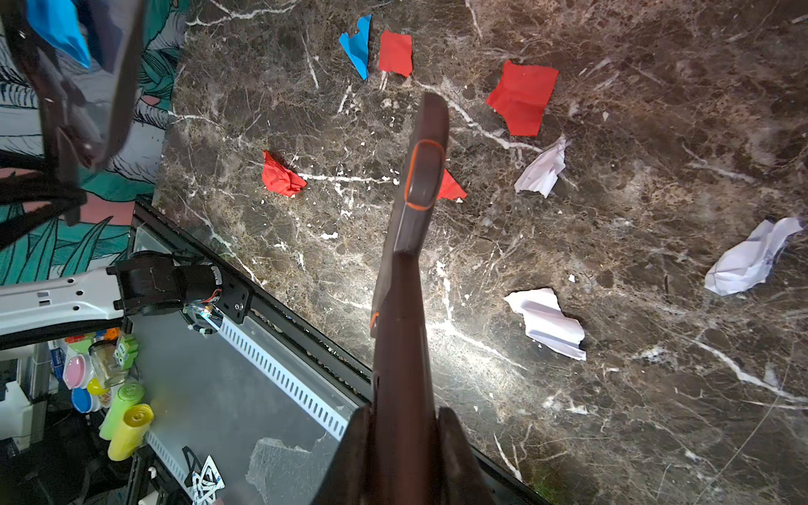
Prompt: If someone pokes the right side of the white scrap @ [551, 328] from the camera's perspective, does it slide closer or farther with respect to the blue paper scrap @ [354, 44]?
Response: closer

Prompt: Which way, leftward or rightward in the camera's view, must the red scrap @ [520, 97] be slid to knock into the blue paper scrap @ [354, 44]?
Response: leftward

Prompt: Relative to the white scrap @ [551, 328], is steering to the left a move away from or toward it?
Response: away from

